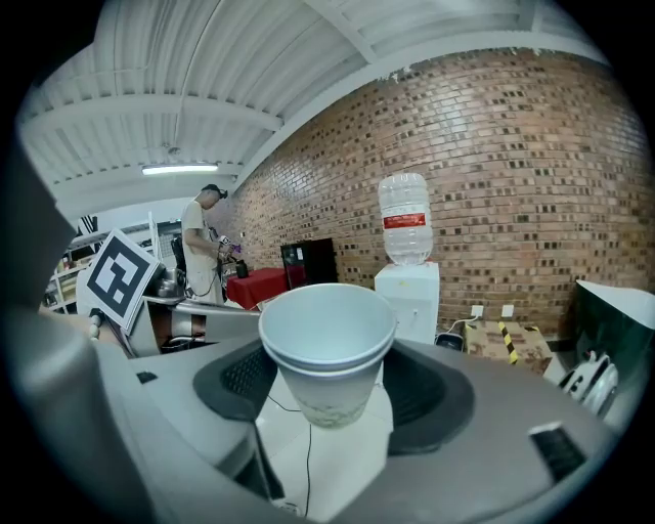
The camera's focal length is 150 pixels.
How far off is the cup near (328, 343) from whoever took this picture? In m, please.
0.10
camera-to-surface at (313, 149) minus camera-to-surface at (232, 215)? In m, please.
-1.89
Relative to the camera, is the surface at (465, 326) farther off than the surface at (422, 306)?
Yep
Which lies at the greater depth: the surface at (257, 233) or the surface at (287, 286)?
surface at (257, 233)
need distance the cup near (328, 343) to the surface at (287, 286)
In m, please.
1.56
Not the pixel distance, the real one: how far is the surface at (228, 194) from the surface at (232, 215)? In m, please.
0.50
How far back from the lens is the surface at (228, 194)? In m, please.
3.12
